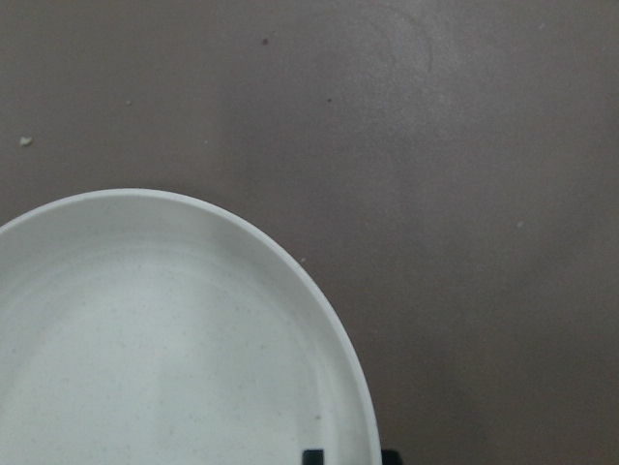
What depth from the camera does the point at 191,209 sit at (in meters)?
0.19

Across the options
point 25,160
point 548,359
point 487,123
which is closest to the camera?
point 548,359

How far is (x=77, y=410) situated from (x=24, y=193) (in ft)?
0.35

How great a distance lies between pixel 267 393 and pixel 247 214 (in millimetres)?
73

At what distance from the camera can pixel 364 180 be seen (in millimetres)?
187

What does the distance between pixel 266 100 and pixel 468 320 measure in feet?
0.42

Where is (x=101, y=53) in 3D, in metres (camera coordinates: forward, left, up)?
(0.225, 0.106, 0.089)

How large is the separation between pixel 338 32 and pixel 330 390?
15.5cm

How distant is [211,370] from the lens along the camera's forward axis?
6.94 inches

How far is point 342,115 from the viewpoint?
7.69 inches

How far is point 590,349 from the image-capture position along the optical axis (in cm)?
16.0

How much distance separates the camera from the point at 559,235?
170 mm

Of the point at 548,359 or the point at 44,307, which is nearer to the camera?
the point at 548,359

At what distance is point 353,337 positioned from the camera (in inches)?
6.87

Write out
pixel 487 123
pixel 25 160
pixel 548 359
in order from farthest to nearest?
pixel 25 160 → pixel 487 123 → pixel 548 359

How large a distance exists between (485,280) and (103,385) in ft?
0.52

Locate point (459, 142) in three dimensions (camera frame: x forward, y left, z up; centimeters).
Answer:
(18.4, -6.1, 3.6)

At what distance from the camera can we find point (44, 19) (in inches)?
9.30

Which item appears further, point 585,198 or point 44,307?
point 44,307

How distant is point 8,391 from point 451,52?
237 mm

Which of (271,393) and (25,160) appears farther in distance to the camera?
(25,160)

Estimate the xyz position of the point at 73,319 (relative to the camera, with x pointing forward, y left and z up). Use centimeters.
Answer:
(19.1, 10.1, -3.8)

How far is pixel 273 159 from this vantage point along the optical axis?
19.7 cm
